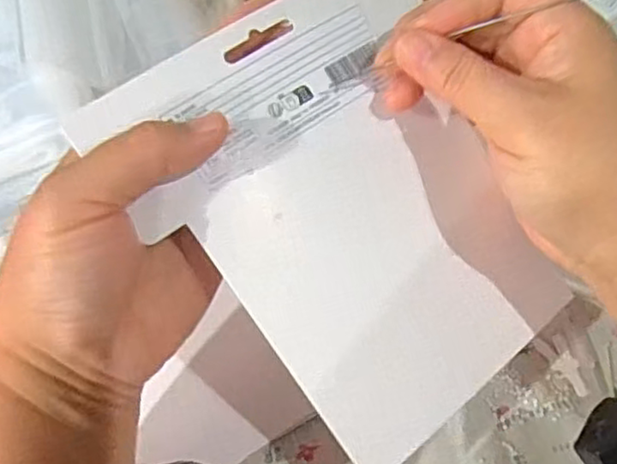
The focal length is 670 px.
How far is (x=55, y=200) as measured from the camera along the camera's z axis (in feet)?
0.73

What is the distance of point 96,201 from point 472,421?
7.57 inches

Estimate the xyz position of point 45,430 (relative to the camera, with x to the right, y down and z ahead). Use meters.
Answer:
(-0.089, 0.067, 0.231)

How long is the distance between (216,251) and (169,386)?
0.327ft

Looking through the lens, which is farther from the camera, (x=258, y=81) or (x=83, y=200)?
(x=258, y=81)

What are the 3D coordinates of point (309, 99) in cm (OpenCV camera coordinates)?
(0.1, -5.3, 27.0)

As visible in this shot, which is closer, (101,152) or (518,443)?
(101,152)

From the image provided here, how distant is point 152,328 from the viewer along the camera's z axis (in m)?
0.25

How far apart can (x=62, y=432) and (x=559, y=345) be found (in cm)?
22.7

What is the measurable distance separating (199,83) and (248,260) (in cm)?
6.9

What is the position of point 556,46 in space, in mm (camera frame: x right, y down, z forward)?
(91, -68, 246)

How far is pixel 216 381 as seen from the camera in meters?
0.32

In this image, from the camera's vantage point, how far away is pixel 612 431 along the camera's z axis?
24.2 centimetres

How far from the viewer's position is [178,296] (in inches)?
10.37

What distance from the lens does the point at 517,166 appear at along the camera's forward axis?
0.24m

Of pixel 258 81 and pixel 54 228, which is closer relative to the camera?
pixel 54 228

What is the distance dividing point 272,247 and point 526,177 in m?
0.10

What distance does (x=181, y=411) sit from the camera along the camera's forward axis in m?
0.31

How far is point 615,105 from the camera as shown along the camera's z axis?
233 mm

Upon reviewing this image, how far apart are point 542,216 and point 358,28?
0.365 ft

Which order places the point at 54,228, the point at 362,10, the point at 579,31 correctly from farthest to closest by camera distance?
1. the point at 362,10
2. the point at 579,31
3. the point at 54,228

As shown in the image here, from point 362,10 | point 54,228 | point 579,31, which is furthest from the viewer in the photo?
point 362,10

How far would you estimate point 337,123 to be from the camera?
27.3cm
